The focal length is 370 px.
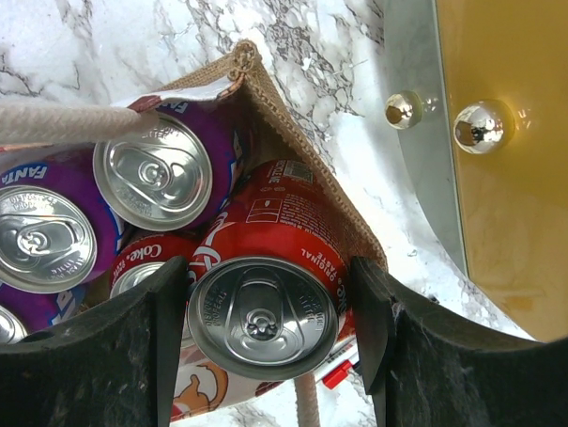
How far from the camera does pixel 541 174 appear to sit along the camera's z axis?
0.461ft

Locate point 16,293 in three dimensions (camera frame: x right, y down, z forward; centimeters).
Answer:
(-13.2, 4.0, 18.2)

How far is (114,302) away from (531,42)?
15.6 cm

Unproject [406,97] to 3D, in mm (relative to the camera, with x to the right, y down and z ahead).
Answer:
(73, -69, 218)

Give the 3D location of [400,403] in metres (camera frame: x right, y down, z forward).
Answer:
(0.028, 0.045, 0.086)

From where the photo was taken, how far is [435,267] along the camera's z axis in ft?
1.101

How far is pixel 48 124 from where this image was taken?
0.091 m

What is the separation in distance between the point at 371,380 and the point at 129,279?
0.117 m

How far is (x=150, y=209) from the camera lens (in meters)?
0.155

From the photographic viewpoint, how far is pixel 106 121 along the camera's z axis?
11.1 centimetres

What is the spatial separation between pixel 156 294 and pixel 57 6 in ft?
0.764

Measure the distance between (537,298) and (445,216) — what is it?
7.7cm

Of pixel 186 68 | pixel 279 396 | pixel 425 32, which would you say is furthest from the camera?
pixel 279 396

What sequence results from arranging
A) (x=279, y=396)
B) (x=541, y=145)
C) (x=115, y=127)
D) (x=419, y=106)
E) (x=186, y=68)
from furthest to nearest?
(x=279, y=396), (x=186, y=68), (x=419, y=106), (x=541, y=145), (x=115, y=127)

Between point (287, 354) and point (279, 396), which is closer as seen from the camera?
point (287, 354)

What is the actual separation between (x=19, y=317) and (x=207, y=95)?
15.2 centimetres

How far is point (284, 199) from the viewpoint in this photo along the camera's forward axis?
0.145 metres

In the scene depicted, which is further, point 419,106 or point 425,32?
point 419,106

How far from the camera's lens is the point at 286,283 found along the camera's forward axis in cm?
12.1

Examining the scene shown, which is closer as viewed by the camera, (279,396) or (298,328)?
(298,328)

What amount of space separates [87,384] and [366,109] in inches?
10.26

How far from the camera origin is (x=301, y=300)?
4.81 inches

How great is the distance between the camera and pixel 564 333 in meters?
0.157
